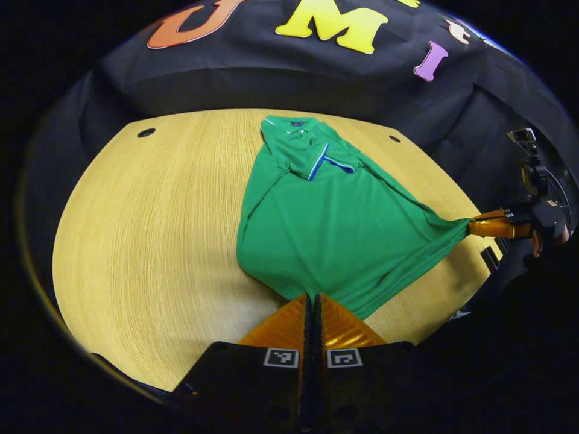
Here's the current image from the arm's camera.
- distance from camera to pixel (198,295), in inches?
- around 7 inches
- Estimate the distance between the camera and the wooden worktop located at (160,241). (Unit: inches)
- around 8 inches
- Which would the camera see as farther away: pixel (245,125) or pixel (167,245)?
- pixel (245,125)
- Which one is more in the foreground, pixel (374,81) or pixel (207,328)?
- pixel (207,328)
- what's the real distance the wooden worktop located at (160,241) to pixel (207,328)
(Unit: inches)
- around 5 inches
